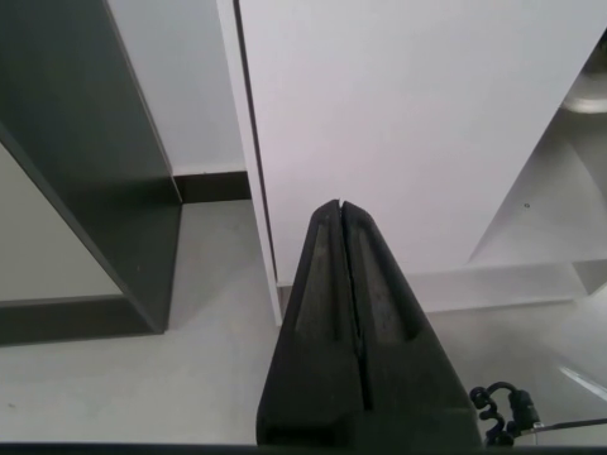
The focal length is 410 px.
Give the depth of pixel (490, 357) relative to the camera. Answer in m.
Roughly 0.604 metres.
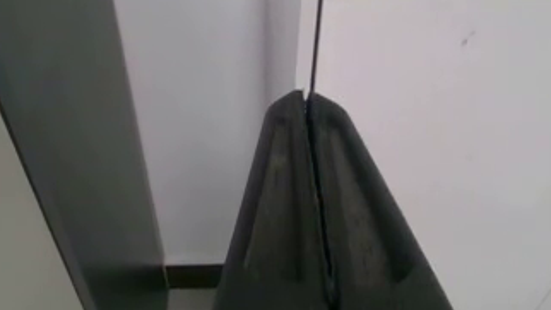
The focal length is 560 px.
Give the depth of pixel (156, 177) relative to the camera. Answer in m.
Roughly 0.776 metres.
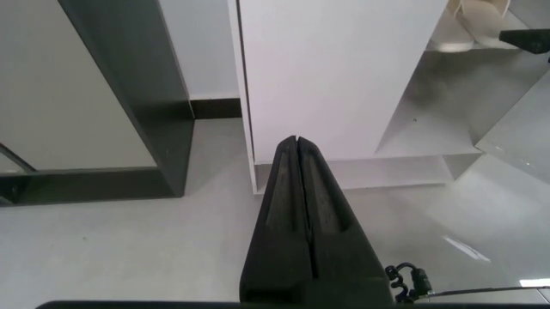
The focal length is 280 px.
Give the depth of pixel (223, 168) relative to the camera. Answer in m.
Roughly 0.710 metres.
